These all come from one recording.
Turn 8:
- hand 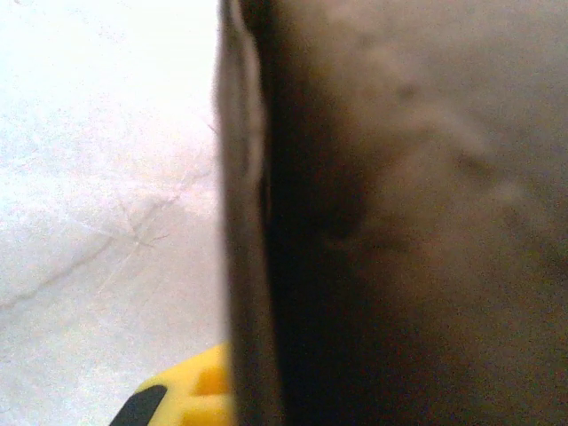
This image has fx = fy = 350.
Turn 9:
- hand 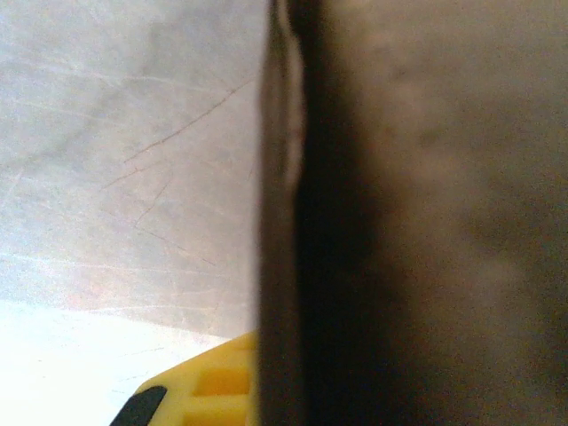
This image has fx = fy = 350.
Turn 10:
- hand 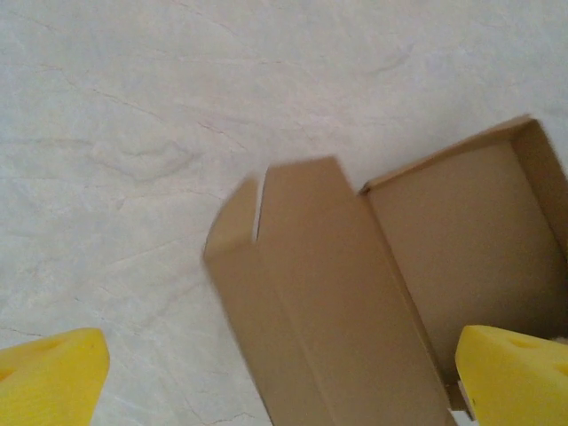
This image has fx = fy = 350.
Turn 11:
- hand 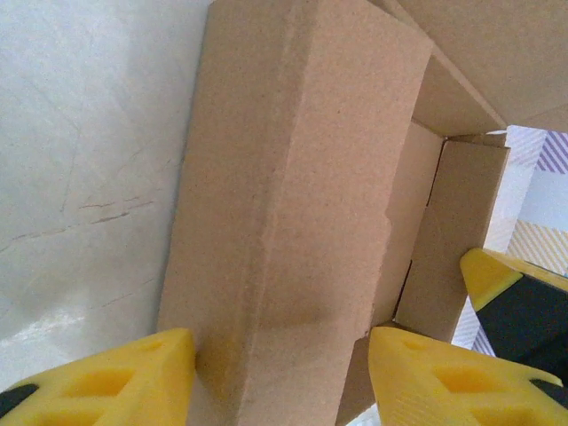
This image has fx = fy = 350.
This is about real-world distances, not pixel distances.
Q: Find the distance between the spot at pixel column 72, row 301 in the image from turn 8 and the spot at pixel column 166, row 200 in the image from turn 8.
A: 2.2 inches
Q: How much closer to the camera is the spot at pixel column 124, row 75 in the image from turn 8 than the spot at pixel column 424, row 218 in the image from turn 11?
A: 3.8 inches
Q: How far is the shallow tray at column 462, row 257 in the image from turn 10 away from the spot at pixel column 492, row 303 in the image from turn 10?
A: 2.0 inches
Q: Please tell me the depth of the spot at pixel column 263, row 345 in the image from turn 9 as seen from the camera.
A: 3.2 inches
